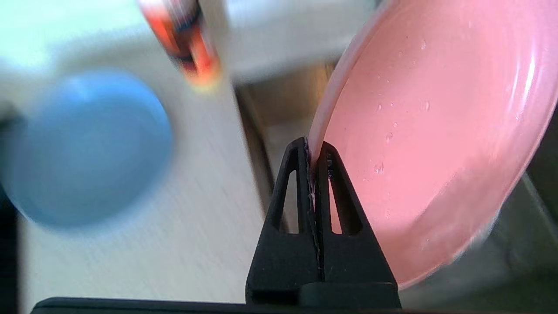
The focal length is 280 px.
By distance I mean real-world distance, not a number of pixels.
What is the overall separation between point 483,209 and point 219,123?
0.969 feet

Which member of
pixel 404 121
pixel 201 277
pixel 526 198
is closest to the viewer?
pixel 404 121

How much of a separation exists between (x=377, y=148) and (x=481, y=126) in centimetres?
9.0

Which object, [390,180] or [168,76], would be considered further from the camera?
[168,76]

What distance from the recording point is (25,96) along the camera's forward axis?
1.273 feet

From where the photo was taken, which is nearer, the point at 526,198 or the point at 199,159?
the point at 199,159

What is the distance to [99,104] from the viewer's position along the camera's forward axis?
387mm

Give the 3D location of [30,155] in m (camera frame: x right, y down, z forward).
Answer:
(-0.303, -0.005, 0.347)

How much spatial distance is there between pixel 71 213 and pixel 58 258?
0.053 metres

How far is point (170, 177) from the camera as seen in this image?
0.350m

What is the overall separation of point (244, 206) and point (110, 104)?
0.234m

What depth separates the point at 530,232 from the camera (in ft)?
1.686

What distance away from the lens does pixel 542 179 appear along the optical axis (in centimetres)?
51.5

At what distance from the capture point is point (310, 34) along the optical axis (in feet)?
1.377

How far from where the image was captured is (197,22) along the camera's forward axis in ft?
1.069

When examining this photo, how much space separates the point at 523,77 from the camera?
0.185m

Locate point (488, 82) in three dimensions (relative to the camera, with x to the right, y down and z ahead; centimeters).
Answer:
(13.8, -5.1, 18.6)

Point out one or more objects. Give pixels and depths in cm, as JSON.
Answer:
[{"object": "wet pink plate", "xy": [431, 131], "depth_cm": 18.9}, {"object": "blue plate", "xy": [82, 148], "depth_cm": 36.6}]
